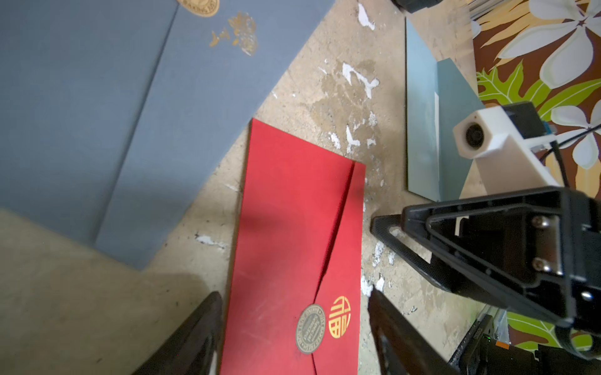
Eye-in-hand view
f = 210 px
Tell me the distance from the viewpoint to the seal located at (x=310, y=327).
The camera sees the seal located at (x=310, y=327) at a depth of 13.3 centimetres.
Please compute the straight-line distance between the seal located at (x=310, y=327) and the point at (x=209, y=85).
The 3D distance between the seal located at (x=310, y=327) and the point at (x=209, y=85) comes to 14.4 centimetres.
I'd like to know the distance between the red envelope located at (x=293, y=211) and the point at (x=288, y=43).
Measured in 3D, the distance from the red envelope located at (x=293, y=211) to the point at (x=288, y=43) is 10.5 centimetres.
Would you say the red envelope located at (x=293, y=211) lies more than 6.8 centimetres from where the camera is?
yes
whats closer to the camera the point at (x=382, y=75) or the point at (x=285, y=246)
Weighing the point at (x=382, y=75) against the point at (x=285, y=246) for camera distance, the nearer is the point at (x=285, y=246).
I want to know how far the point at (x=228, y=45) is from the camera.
In camera coordinates, the point at (x=228, y=45) has a depth of 11.3 centimetres.
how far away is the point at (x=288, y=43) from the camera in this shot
Relative to the camera, the point at (x=288, y=43) sits at a depth of 14.1 centimetres.
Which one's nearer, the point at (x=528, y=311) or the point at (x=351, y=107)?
The nearer to the camera, of the point at (x=528, y=311) and the point at (x=351, y=107), is the point at (x=528, y=311).
